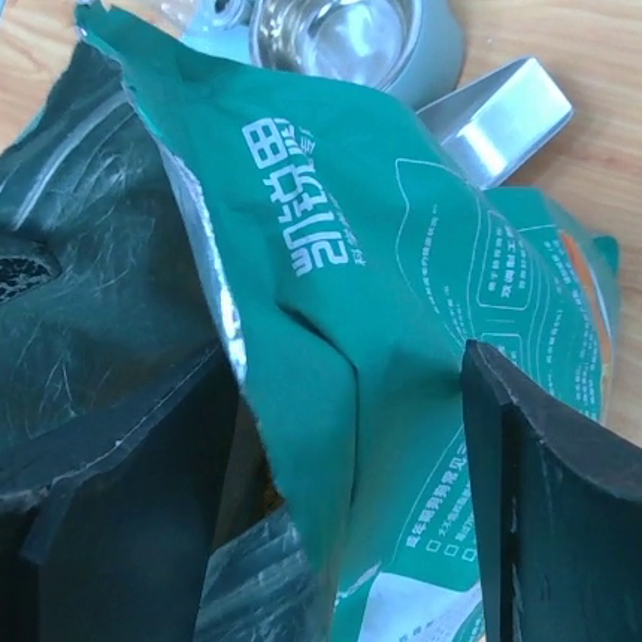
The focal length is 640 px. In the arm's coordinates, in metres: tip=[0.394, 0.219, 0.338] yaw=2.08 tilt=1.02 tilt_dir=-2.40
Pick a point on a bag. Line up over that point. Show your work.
Bag: pixel (368, 267)
Spot straight below the gripper: (341, 357)
Gap right in the image ≈ 0.015 m
Gap up in the image ≈ 0.018 m
Image right, in the arm's axes = (cos(yaw), sin(yaw)) = (cos(2.08), sin(2.08)) = (-0.487, 0.873)
Image up, in the arm's axes = (-sin(yaw), cos(yaw)) = (-0.873, -0.487)
Move = gap right · image right + gap up · image up = 0.015 · (-0.487, 0.873) + 0.018 · (-0.873, -0.487) = (-0.023, 0.004) m
Target = tip + move = (0.394, 0.219) + (-0.023, 0.004) = (0.371, 0.223) m
Length of the move = √((-0.023)² + 0.004²) = 0.023 m
Lined up before the move (within 0.02 m)? 0.023 ≥ 0.02, so no
